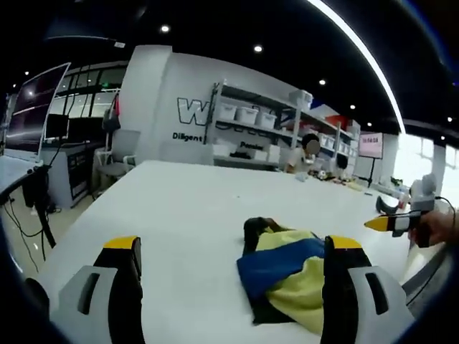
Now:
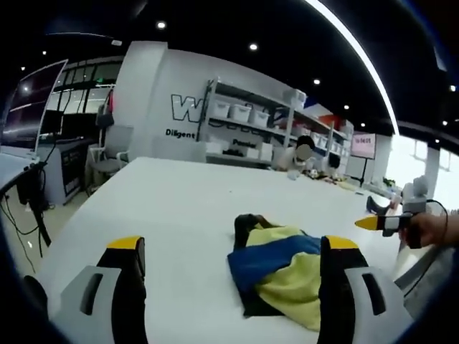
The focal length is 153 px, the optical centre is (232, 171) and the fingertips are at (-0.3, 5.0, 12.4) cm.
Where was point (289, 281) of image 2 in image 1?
[301, 287]
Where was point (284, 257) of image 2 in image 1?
[296, 262]
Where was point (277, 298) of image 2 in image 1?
[288, 304]
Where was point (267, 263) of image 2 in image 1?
[278, 268]
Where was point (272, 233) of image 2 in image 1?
[282, 236]
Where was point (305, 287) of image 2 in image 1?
[317, 292]
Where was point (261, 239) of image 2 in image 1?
[271, 243]
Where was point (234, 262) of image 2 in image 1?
[244, 267]
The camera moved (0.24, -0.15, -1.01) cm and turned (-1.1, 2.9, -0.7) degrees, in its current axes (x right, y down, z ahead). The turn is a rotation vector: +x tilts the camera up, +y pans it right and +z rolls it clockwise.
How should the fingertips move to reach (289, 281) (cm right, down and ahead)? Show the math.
Same point in image 1: (301, 287)
Lens distortion: too large to triangulate
Depth by eye ≈ 15.5 cm
Right of the camera ≈ 7.6 cm
Down from the camera ≈ 14.9 cm
From the fingertips = (right, down, depth) - fingertips = (7.6, 14.9, 15.5) - (-0.3, 5.0, 12.4) = (7.9, 9.9, 3.1) cm
Would closing now pinch that exact spot? no
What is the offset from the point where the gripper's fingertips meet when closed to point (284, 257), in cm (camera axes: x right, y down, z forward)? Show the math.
Same point in image 1: (296, 262)
Lens distortion: too large to triangulate
Depth by eye ≈ 22.3 cm
Right of the camera ≈ 8.9 cm
Down from the camera ≈ 14.9 cm
From the fingertips = (right, down, depth) - fingertips = (8.9, 14.9, 22.3) - (-0.3, 5.0, 12.4) = (9.2, 9.9, 9.9) cm
Would closing now pinch that exact spot? no
